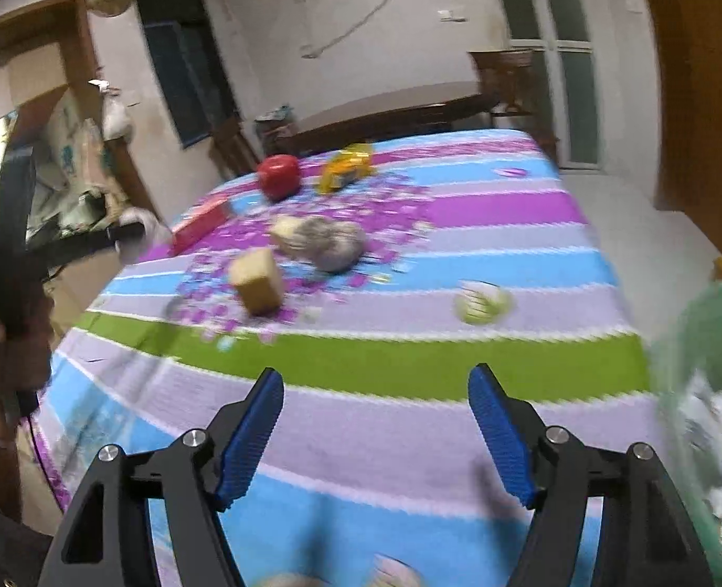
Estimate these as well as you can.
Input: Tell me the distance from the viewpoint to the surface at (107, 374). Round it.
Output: 27 cm
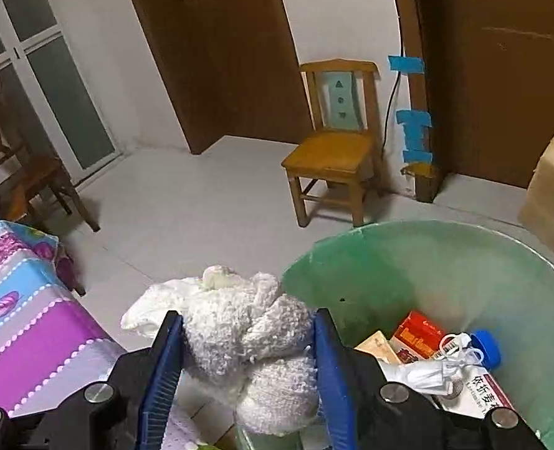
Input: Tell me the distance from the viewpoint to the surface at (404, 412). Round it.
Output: 7 cm
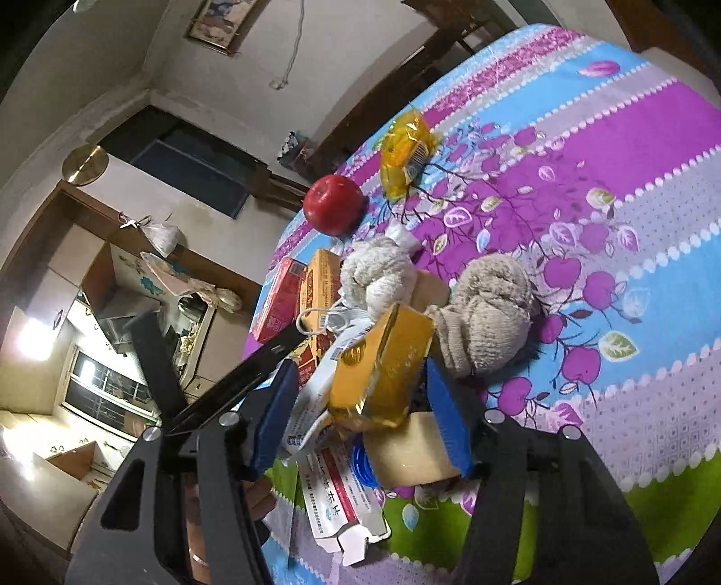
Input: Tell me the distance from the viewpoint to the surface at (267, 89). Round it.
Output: 160 cm
